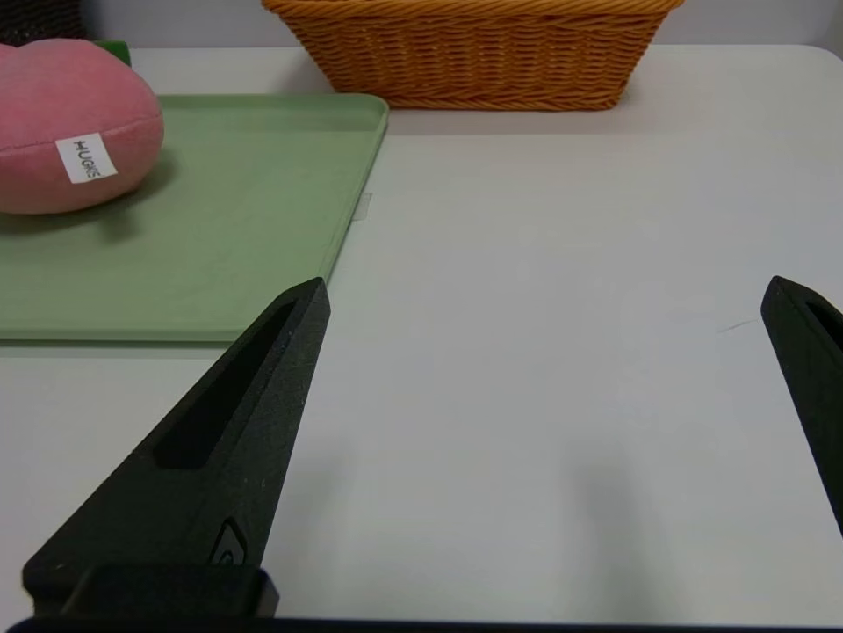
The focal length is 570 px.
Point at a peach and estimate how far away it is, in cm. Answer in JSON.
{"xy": [38, 123], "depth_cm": 28.5}
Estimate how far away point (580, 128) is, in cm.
42.3
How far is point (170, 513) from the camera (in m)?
0.065
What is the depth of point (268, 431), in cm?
8.8
